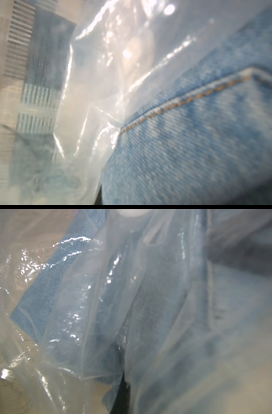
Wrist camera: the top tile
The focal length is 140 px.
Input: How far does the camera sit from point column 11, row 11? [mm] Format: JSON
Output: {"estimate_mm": 432}
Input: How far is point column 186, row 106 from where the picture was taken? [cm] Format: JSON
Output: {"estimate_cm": 6.1}
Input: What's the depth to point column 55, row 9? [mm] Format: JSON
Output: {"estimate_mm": 508}
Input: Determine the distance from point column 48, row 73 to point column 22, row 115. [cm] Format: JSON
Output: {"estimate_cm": 18.6}
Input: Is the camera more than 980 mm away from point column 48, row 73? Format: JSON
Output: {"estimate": false}
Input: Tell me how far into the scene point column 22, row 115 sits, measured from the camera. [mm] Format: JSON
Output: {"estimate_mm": 499}
